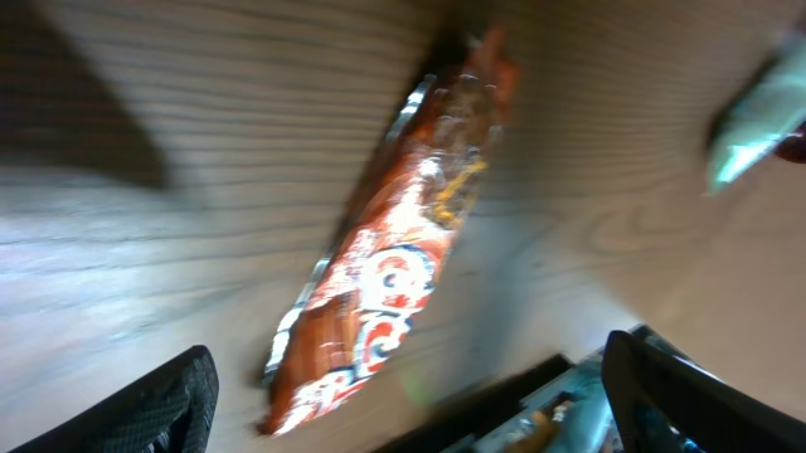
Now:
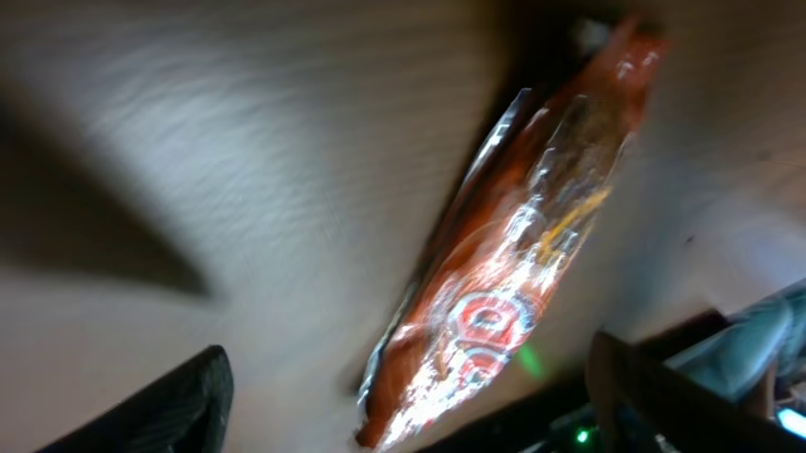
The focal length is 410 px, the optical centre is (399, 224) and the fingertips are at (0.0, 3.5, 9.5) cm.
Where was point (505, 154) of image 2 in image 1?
[415, 120]
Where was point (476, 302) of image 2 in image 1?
[384, 260]
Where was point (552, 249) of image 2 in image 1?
[447, 211]
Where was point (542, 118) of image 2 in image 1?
[440, 93]
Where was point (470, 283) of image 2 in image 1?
[380, 239]
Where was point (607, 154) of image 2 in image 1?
[483, 129]
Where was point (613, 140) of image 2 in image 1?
[486, 120]
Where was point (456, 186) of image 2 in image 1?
[375, 153]
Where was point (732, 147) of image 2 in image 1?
[559, 180]
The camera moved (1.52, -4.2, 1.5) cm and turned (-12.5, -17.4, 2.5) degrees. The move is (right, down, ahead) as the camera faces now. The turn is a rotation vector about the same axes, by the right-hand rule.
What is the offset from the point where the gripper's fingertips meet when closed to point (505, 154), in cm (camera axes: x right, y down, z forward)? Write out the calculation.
In image 1: (415, 120)
Lens distortion: small
With the camera's turn undone = (415, 120) rotated by (12.5, 17.4, -2.5) degrees = (546, 3)
Shift in y = 3 − 154 = -151 px
Pixels from centre = 3 − 224 = -221 px
Depth = (focal length × move down − pixels from centre × move ahead) / shift = (410 × (-4.2) − (-221) × 1.5) / (-151) = (-1722 − (-331.5)) / (-151) = -1390.5 / (-151) = 9.2 cm
Right of the camera = (x − centre x) × depth / focal length = (505 − 399) × 9.2 / 410 = 2.4 cm
Down from the camera = (y − centre y) × depth / focal length = (154 − 224) × 9.2 / 410 = -1.6 cm
Offset = (right, down, depth) − fingertips = (2.4, -1.6, 9.2) − (0.0, 3.5, 9.5) = (2.4, -5.1, -0.3) cm
Between the fingers? no
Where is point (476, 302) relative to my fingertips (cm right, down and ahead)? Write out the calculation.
In image 1: (384, 260)
Lens distortion: small
With the camera's turn undone = (384, 260) rotated by (12.5, 17.4, -2.5) degrees = (512, 167)
Shift in y = 167 − 302 = -135 px
Pixels from centre = 167 − 224 = -57 px
Depth = (focal length × move down − pixels from centre × move ahead) / shift = (410 × (-4.2) − (-57) × 1.5) / (-135) = (-1722 − (-85.5)) / (-135) = -1636.5 / (-135) = 12.1 cm
Right of the camera = (x − centre x) × depth / focal length = (476 − 399) × 12.1 / 410 = 2.3 cm
Down from the camera = (y − centre y) × depth / focal length = (302 − 224) × 12.1 / 410 = 2.3 cm
Offset = (right, down, depth) − fingertips = (2.3, 2.3, 12.1) − (0.0, 3.5, 9.5) = (2.3, -1.2, 2.6) cm
Between the fingers? no
